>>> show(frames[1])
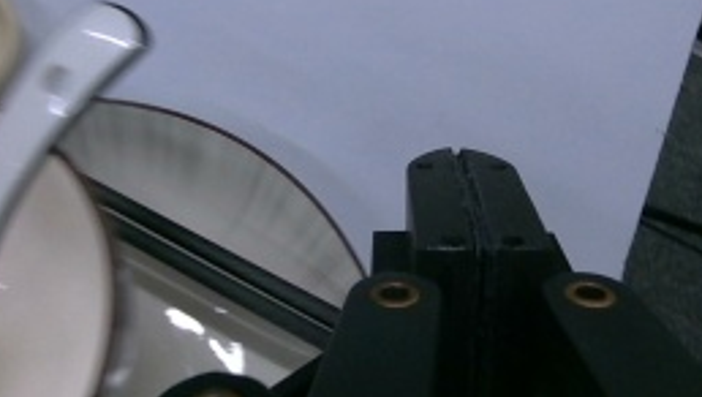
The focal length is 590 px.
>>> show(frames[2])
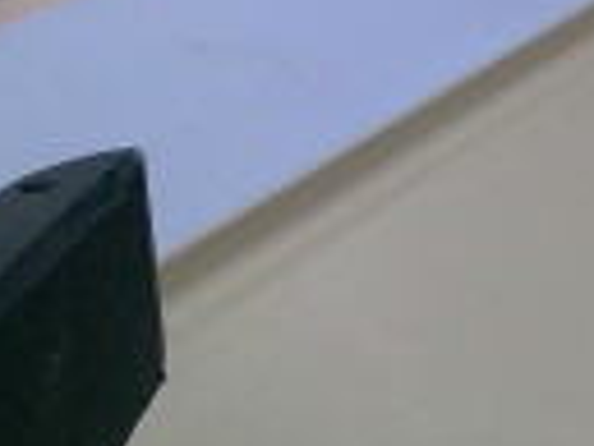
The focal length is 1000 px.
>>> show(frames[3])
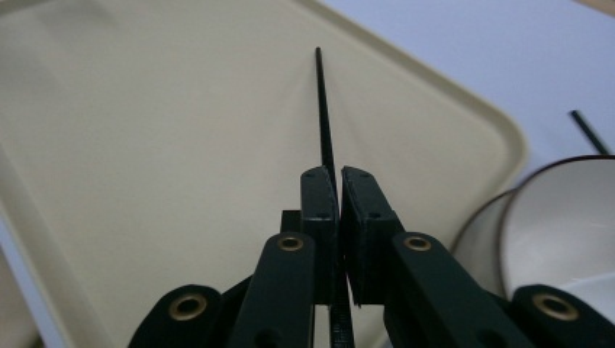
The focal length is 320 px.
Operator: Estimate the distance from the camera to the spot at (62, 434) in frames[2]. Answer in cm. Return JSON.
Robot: {"answer_cm": 8.3}
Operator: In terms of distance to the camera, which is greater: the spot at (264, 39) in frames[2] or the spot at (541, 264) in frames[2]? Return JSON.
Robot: {"answer": "spot at (264, 39) in frames[2]"}
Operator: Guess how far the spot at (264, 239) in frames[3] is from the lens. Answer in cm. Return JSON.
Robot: {"answer_cm": 16.4}
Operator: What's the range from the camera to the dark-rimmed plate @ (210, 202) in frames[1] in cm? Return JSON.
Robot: {"answer_cm": 18.9}
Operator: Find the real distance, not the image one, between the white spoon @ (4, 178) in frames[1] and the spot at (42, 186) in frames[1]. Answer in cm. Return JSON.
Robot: {"answer_cm": 0.7}
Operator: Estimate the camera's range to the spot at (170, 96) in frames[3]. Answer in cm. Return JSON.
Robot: {"answer_cm": 21.9}
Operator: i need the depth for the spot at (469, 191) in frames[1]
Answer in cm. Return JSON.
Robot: {"answer_cm": 10.1}
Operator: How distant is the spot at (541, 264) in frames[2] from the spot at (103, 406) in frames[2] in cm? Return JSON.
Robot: {"answer_cm": 17.0}
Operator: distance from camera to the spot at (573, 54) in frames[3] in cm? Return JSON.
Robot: {"answer_cm": 26.6}
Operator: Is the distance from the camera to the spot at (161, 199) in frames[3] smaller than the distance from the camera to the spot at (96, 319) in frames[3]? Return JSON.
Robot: {"answer": false}
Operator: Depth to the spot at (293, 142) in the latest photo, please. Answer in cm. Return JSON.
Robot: {"answer_cm": 20.0}
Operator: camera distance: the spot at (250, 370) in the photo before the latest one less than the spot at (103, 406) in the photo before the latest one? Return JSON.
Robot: {"answer": false}
